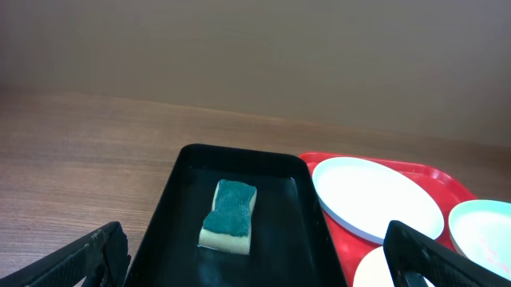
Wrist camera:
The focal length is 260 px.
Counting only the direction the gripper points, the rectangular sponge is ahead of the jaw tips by 0.132 meters.
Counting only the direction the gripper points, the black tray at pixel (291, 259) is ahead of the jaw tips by 0.129 meters.
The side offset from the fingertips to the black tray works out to 0.040 meters right.
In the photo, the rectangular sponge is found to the left of the gripper.
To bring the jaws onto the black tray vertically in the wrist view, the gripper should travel 0.168 meters down.
